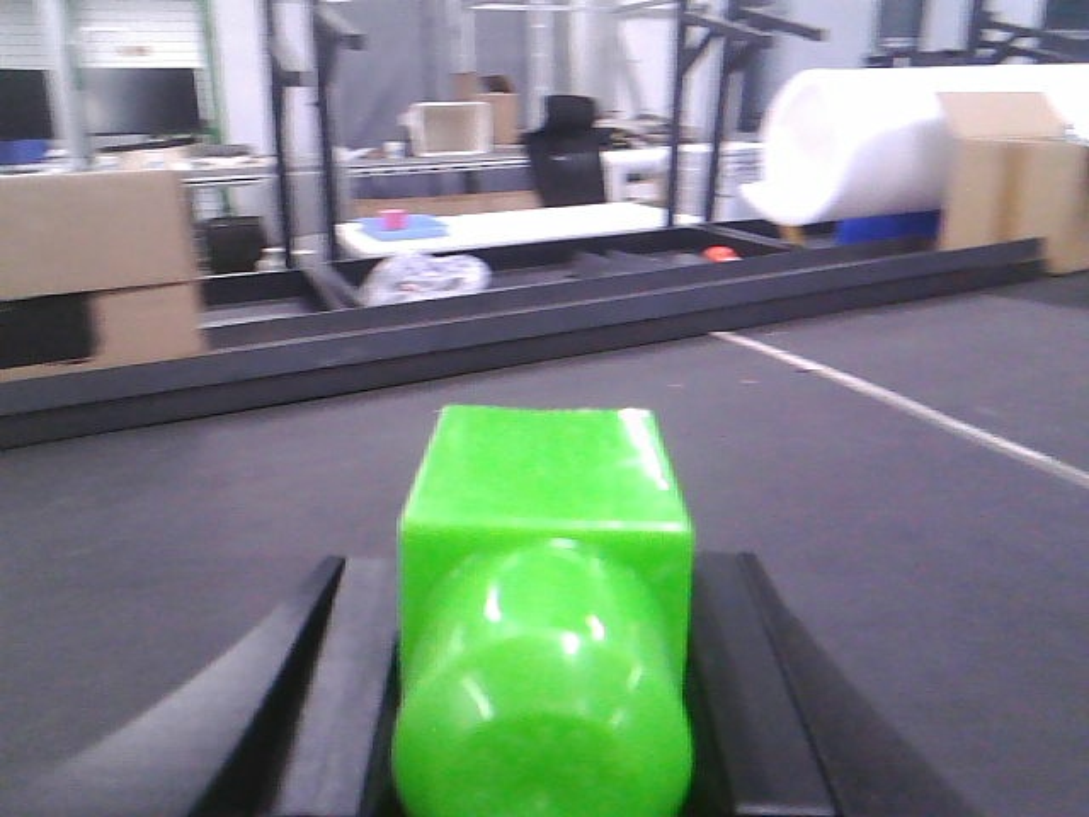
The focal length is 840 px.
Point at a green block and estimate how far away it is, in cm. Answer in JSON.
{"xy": [547, 528], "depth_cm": 10.2}
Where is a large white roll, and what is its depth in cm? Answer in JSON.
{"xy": [856, 140], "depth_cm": 182.6}
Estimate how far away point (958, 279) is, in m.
1.504
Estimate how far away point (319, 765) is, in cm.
8.7
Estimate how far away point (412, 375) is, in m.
1.065
